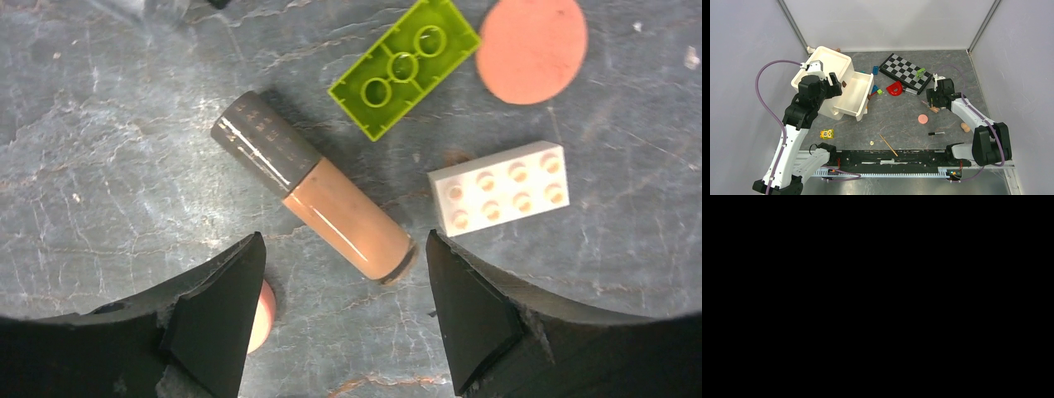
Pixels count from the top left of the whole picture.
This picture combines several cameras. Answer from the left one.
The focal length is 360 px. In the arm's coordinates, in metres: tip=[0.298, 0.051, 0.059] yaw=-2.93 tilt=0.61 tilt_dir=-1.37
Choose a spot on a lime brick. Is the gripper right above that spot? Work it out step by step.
Lime brick: at (403, 67)
Going straight down, the gripper lands at: (346, 221)
Offset right in the picture ≈ 0.027 m
Offset up in the picture ≈ 0.071 m
Picture right, in the arm's axes = (cos(yaw), sin(yaw)) = (cos(-2.93), sin(-2.93)) = (-0.978, -0.210)
Picture up, in the arm's axes = (-sin(yaw), cos(yaw)) = (0.210, -0.978)
Move = offset right × picture right + offset up × picture up = 0.027 × (-0.978, -0.210) + 0.071 × (0.210, -0.978) = (-0.011, -0.075) m
Target = tip + move = (0.298, 0.051) + (-0.011, -0.075) = (0.287, -0.024) m
Length of the move = √((-0.011)² + (-0.075)²) = 0.076 m
Lined up (within 0.02 m)? 0.076 ≥ 0.02, so no
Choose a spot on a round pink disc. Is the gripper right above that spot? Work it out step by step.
Round pink disc: at (531, 48)
Going straight down, the gripper lands at: (346, 221)
Offset right in the picture ≈ 0.090 m
Offset up in the picture ≈ 0.080 m
Picture right, in the arm's axes = (cos(yaw), sin(yaw)) = (cos(-2.93), sin(-2.93)) = (-0.978, -0.210)
Picture up, in the arm's axes = (-sin(yaw), cos(yaw)) = (0.210, -0.978)
Move = offset right × picture right + offset up × picture up = 0.090 × (-0.978, -0.210) + 0.080 × (0.210, -0.978) = (-0.071, -0.097) m
Target = tip + move = (0.298, 0.051) + (-0.071, -0.097) = (0.227, -0.046) m
Length of the move = √((-0.071)² + (-0.097)²) = 0.120 m
Lined up (within 0.02 m)? 0.120 ≥ 0.02, so no
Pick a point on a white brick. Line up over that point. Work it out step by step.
White brick: at (498, 187)
Going straight down, the gripper lands at: (346, 221)
Offset right in the picture ≈ 0.076 m
Offset up in the picture ≈ 0.015 m
Picture right, in the arm's axes = (cos(yaw), sin(yaw)) = (cos(-2.93), sin(-2.93)) = (-0.978, -0.210)
Picture up, in the arm's axes = (-sin(yaw), cos(yaw)) = (0.210, -0.978)
Move = offset right × picture right + offset up × picture up = 0.076 × (-0.978, -0.210) + 0.015 × (0.210, -0.978) = (-0.071, -0.031) m
Target = tip + move = (0.298, 0.051) + (-0.071, -0.031) = (0.227, 0.020) m
Length of the move = √((-0.071)² + (-0.031)²) = 0.077 m
Lined up to begin with (within 0.02 m)? 0.077 ≥ 0.02, so no
